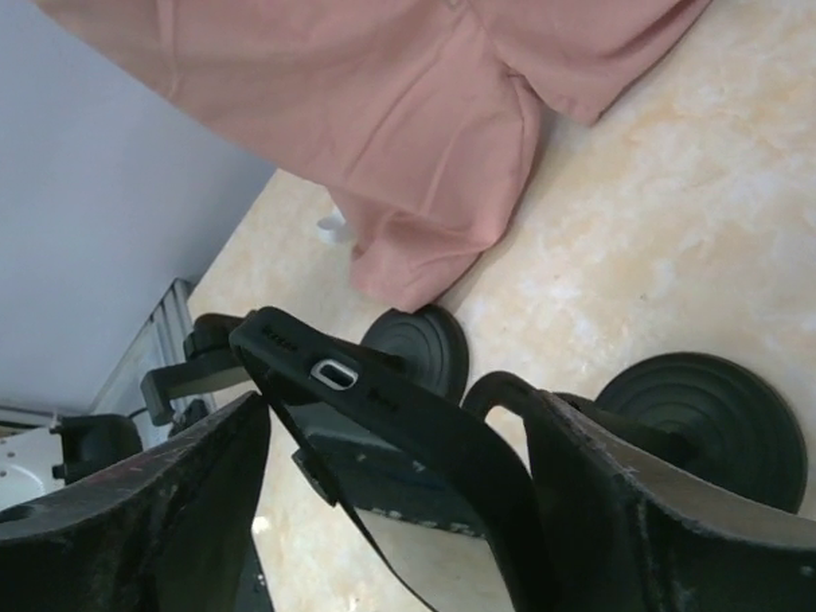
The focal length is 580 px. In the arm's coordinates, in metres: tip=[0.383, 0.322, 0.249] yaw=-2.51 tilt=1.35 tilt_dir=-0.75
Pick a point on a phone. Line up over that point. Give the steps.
Phone: at (382, 404)
Where the gripper would land: (397, 406)
Gap right in the picture ≈ 0.024 m, ignoring height (the point only appears left of the landing spot because of the viewpoint)
Gap up in the picture ≈ -0.010 m
Picture right, in the arm's axes = (cos(yaw), sin(yaw)) = (cos(-2.51), sin(-2.51)) = (-0.807, -0.590)
Picture up, in the arm's axes = (-sin(yaw), cos(yaw)) = (0.590, -0.807)
Move = gap right · picture right + gap up · picture up = 0.024 · (-0.807, -0.590) + (-0.010) · (0.590, -0.807) = (-0.025, -0.006) m
Target = tip + move = (0.383, 0.322) + (-0.025, -0.006) = (0.358, 0.316) m
Distance to move = √((-0.025)² + (-0.006)²) = 0.026 m
Lined up to begin with (within 0.02 m)? 0.026 ≥ 0.02, so no
